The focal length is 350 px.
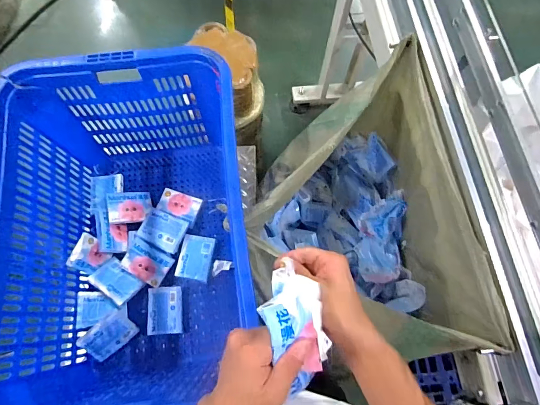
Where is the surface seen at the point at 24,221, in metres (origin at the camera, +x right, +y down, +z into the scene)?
(-0.539, 0.042, 0.759)

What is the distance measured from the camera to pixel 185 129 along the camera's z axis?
3.441 feet

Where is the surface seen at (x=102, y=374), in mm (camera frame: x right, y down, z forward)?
(-419, 432, 866)

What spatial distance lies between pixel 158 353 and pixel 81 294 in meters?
0.264

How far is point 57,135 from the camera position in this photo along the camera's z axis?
929mm

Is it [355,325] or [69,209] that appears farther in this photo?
[69,209]

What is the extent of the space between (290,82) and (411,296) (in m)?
2.326

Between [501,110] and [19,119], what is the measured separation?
1052 millimetres

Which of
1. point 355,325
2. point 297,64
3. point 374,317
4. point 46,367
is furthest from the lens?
point 297,64

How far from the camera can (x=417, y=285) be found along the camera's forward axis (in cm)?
80.6

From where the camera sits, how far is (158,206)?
104.0 centimetres

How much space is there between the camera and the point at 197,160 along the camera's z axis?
111.6cm

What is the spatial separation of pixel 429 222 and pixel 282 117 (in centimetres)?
150.2

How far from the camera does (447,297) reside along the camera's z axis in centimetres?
69.3

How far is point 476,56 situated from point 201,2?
2.280 m

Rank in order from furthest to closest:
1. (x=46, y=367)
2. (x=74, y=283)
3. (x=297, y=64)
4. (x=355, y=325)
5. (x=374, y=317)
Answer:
(x=297, y=64) > (x=74, y=283) > (x=46, y=367) > (x=374, y=317) > (x=355, y=325)

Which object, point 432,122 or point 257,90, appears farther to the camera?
point 257,90

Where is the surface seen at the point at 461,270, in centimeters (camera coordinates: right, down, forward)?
(35.5, 12.7, 64.1)

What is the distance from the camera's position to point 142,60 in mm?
803

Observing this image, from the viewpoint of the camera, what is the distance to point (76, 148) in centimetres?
100.3

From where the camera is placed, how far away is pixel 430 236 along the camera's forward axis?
0.752 meters

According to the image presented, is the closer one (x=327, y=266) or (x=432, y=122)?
(x=327, y=266)

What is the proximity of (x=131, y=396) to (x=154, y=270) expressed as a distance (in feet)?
1.116
